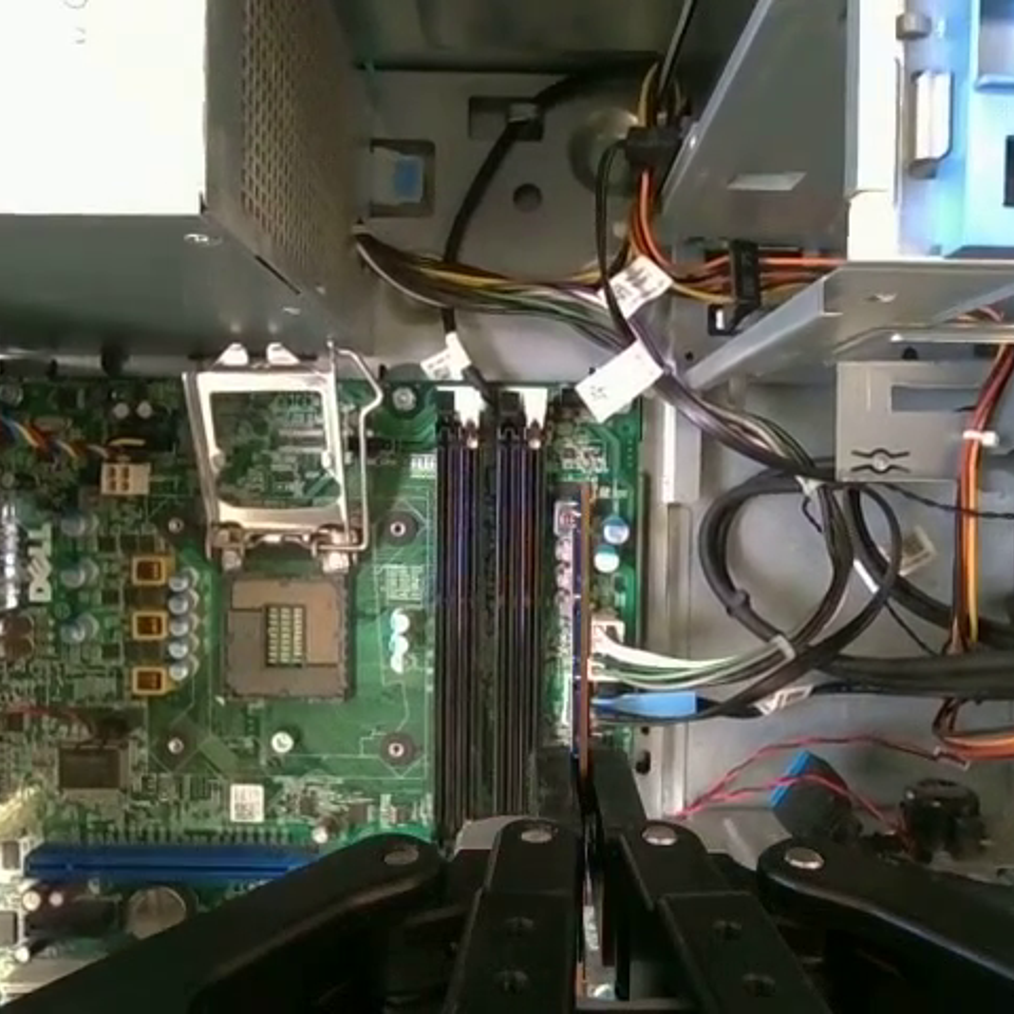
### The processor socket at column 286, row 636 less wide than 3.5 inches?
Yes.

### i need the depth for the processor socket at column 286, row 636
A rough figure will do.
Around 11 inches.

